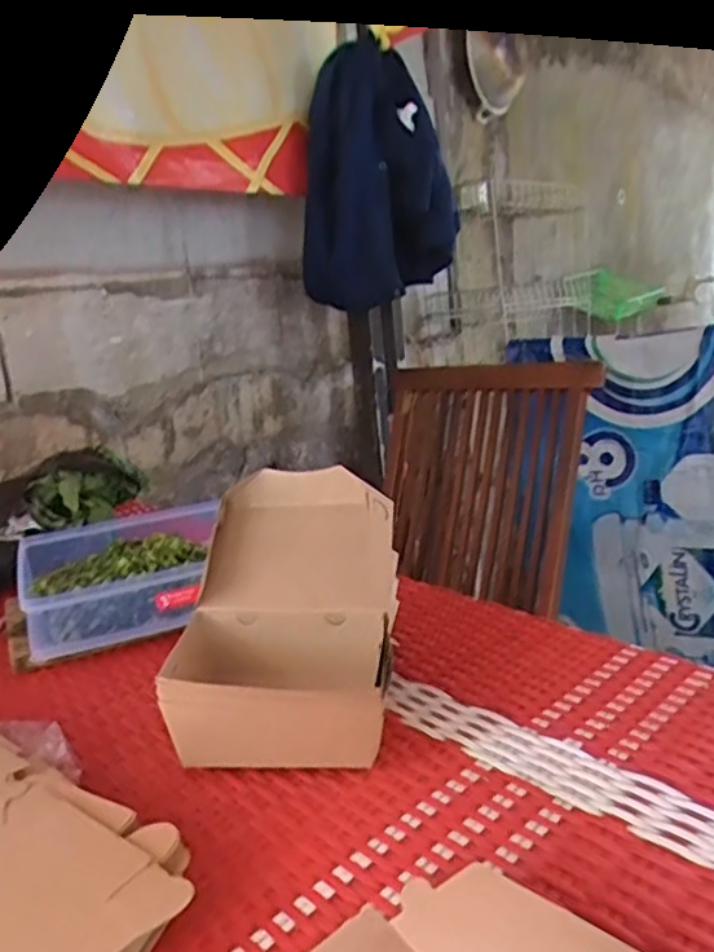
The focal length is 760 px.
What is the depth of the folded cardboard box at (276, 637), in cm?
52.5
